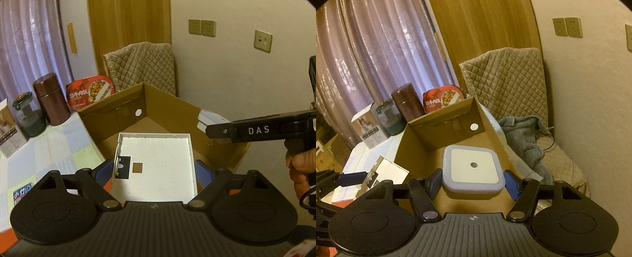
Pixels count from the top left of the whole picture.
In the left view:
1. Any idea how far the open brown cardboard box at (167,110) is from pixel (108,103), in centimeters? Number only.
16.1
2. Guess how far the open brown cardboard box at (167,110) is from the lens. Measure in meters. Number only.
0.397
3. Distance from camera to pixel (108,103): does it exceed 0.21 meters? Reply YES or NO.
YES
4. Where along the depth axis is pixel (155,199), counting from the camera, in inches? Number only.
5.0
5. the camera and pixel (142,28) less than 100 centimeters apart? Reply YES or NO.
YES
